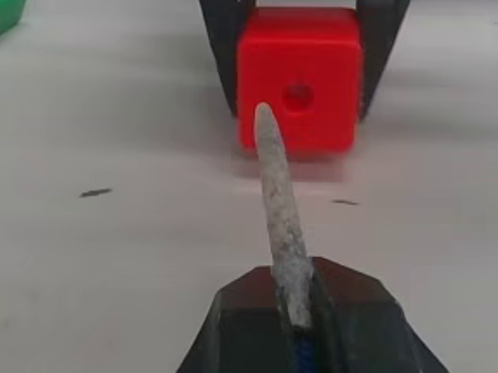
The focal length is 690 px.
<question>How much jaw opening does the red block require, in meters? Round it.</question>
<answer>0.03</answer>
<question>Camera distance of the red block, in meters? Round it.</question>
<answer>0.16</answer>
